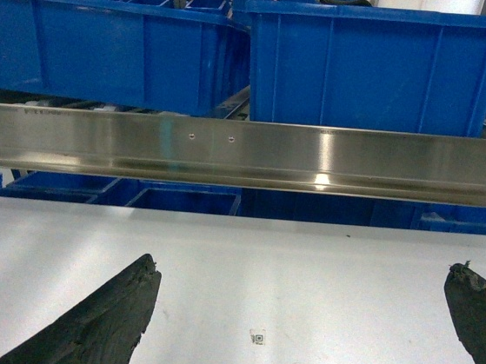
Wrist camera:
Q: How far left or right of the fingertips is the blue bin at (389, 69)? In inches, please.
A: 5.4 in right
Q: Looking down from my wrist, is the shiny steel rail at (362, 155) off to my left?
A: no
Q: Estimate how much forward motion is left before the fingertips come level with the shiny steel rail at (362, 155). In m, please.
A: about 0.331 m
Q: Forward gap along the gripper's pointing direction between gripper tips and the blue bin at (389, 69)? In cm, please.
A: about 39.6 cm
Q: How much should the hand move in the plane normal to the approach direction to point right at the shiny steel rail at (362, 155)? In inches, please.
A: 4.0 in right and 4.5 in down
